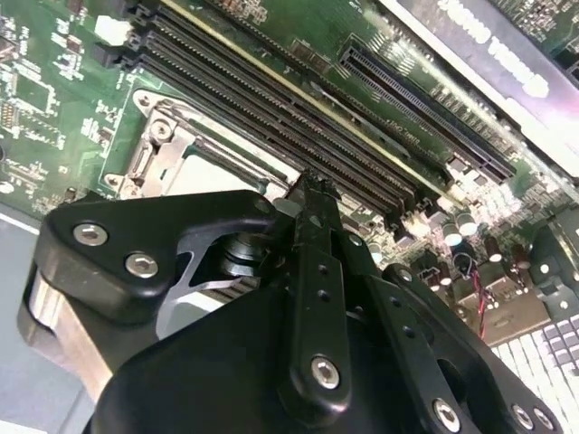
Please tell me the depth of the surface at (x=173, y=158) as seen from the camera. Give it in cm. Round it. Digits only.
17
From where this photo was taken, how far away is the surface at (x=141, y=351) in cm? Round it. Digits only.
6
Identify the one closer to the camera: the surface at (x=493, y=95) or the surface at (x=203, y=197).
surface at (x=493, y=95)
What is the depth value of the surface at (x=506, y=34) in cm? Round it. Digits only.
6
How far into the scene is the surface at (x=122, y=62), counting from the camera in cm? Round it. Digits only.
13
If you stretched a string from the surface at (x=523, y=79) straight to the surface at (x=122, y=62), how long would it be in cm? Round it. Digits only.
13
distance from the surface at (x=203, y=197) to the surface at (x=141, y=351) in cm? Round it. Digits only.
5
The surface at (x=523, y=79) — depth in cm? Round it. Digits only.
7
